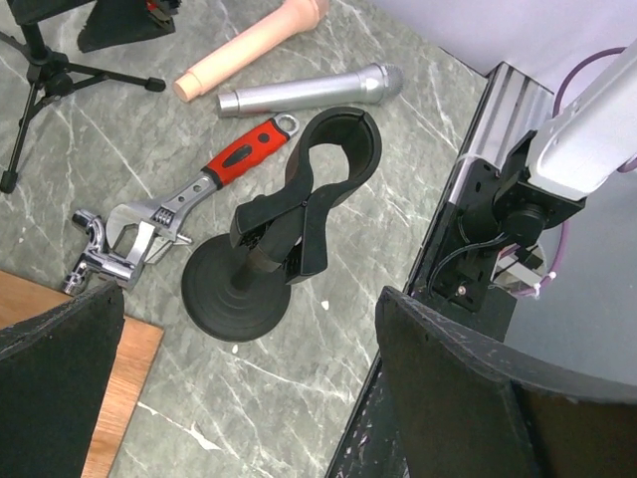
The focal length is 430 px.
- If the beige cylinder seen at (263,32) is dragged toward the silver microphone seen at (368,85), which side of the beige cylinder seen at (263,32) leads, right or left?
a. right
b. left
- a
- If the image is revealed gradually from the bottom up, which of the red-handled wrench seen at (163,211) or the silver microphone seen at (368,85) appears last?
a. the red-handled wrench
b. the silver microphone
- b
- Seen from the camera, would moving rightward make the gripper's sideways miss of the silver microphone seen at (368,85) worse?
a. yes
b. no
- b
- To approach the red-handled wrench seen at (163,211), should a gripper at the image's centre head right or left in the picture?
a. right
b. left
- b
- Suppose a grasp at the current spot misses the red-handled wrench seen at (163,211). Seen from the camera, which side of the empty grasp is the red-handled wrench seen at (163,211) on, left or right?
a. right
b. left
- b
